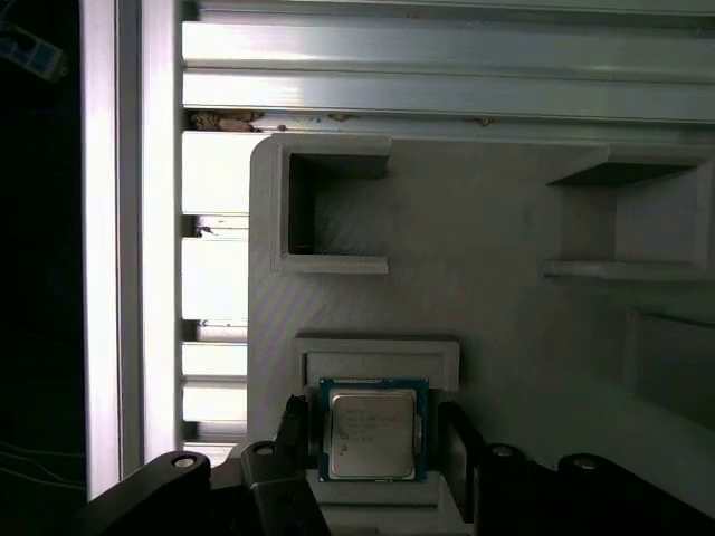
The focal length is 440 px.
I want the one farther from the camera, the grey tray at (492, 280) or the spot at pixel (40, 152).
spot at pixel (40, 152)
What's the spatial distance between the ribbed table at (447, 67) and the grey tray at (492, 280), in m? Digits only.
0.082
Give the depth of the ribbed table at (447, 67) relative to the camera. Measure in m. Digits only.
0.166
What's the z-distance of the cpu at (371, 433) from the camera, in m? Digits only.
0.151
